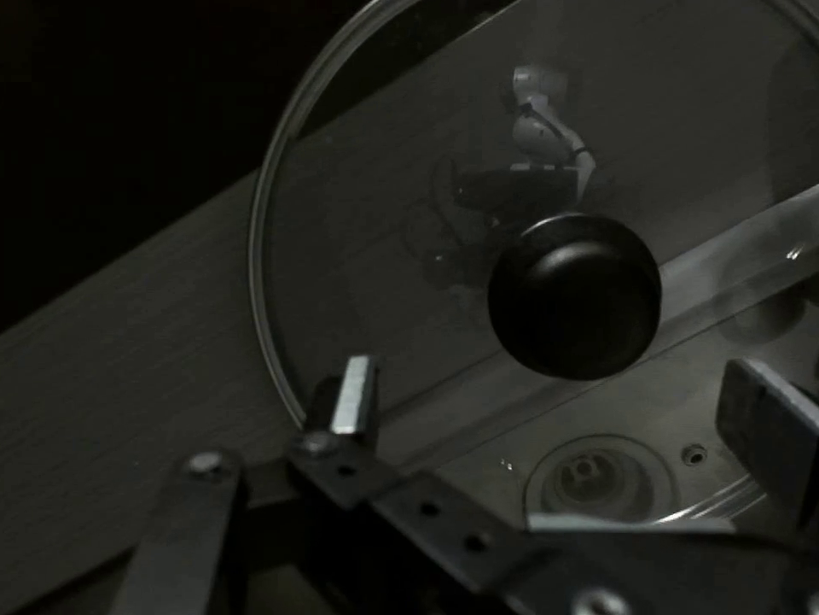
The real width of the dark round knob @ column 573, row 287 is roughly 52 mm.
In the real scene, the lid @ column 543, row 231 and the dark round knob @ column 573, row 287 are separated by 22 mm, point to point.
